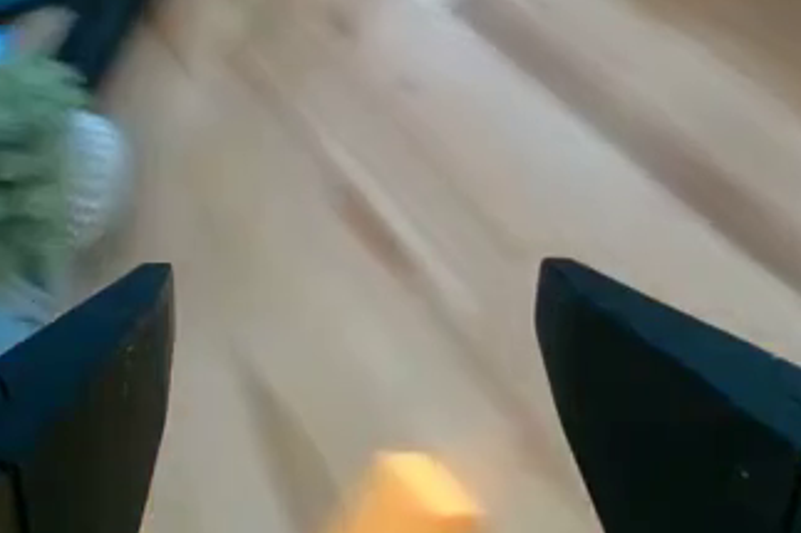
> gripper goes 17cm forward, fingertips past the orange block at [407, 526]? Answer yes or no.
yes
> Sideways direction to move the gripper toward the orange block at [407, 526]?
right
